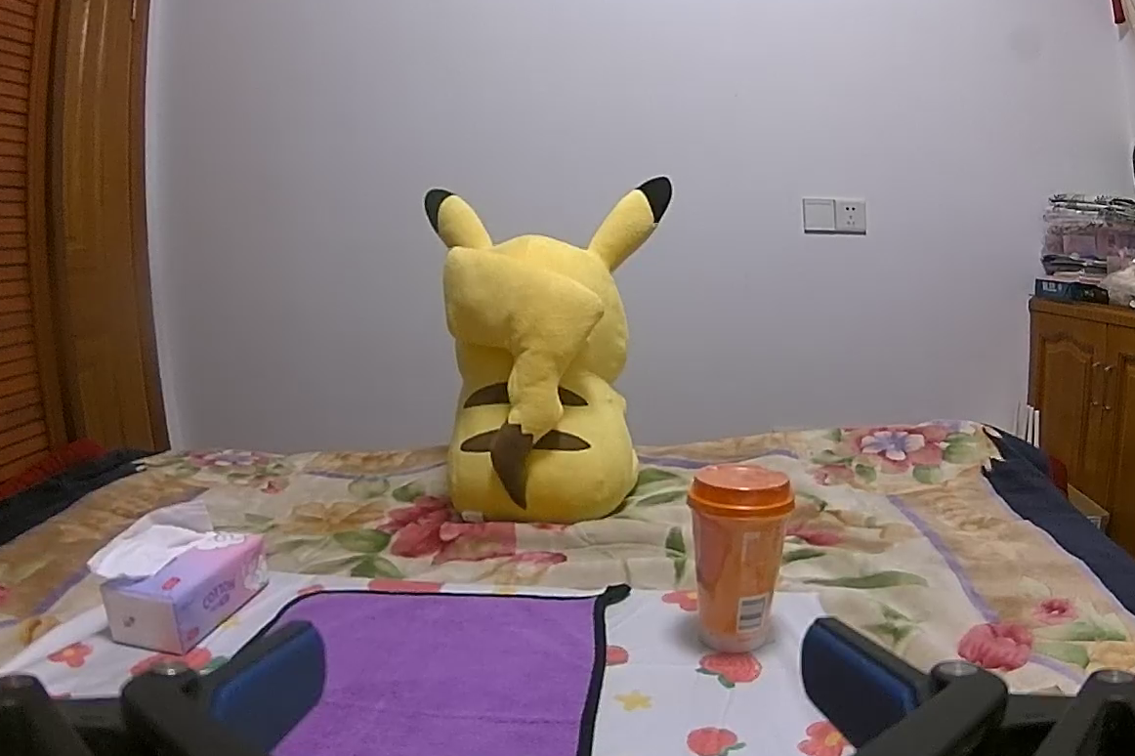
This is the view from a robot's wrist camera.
With a depth crop keeping only points closer than some threshold, which of the orange cup or the yellow plush toy could be kept while the other is removed?
A: the orange cup B: the yellow plush toy
A: the orange cup
Comparing closeness to the camera, which of these claims is accurate: the yellow plush toy is nearer or the orange cup is nearer?
A: the yellow plush toy is nearer B: the orange cup is nearer
B: the orange cup is nearer
An arm moving in from the image's left side grabs the first object it reaches horizontally. Which is it, the yellow plush toy or the orange cup?
A: the orange cup B: the yellow plush toy
B: the yellow plush toy
